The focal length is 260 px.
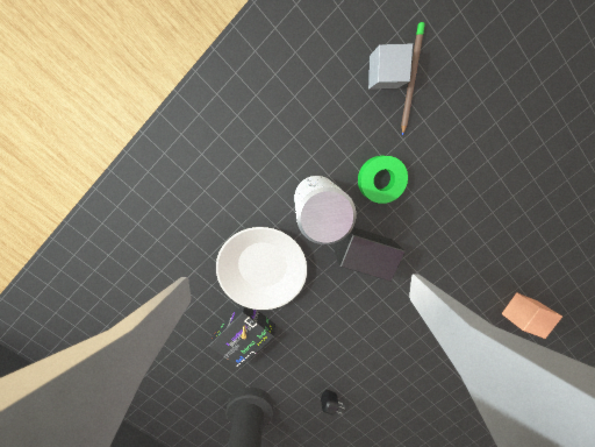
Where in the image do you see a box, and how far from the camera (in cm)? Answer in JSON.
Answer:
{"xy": [234, 331], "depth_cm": 42.4}

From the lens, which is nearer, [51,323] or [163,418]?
[51,323]

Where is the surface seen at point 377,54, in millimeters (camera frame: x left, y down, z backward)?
(-98, -208, -321)

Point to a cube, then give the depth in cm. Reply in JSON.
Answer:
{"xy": [389, 66], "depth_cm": 31.8}

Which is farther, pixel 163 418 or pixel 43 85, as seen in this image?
pixel 43 85

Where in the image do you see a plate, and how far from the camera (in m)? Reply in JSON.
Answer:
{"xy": [260, 268], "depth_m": 0.427}

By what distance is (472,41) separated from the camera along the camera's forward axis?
1.143 feet

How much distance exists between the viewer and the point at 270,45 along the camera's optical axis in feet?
1.125

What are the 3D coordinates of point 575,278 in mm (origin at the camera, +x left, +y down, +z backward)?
(-487, 97, -456)

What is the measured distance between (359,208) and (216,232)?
228 mm

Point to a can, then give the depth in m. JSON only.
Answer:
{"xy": [323, 211], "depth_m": 0.282}

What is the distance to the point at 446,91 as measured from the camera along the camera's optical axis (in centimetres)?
36.5

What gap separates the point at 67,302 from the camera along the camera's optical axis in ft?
1.437

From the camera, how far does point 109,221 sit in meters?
0.402

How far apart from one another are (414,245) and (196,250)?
0.354 meters

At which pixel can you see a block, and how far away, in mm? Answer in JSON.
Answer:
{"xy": [370, 254], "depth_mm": 372}

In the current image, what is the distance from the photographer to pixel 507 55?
35.4 centimetres

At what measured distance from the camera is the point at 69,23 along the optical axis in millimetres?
903

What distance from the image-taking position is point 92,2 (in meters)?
0.888

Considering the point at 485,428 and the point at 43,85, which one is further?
the point at 43,85

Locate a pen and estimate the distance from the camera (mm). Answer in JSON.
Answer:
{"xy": [413, 75], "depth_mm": 350}

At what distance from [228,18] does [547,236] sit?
110.0 centimetres

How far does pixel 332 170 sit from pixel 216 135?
17.6 cm
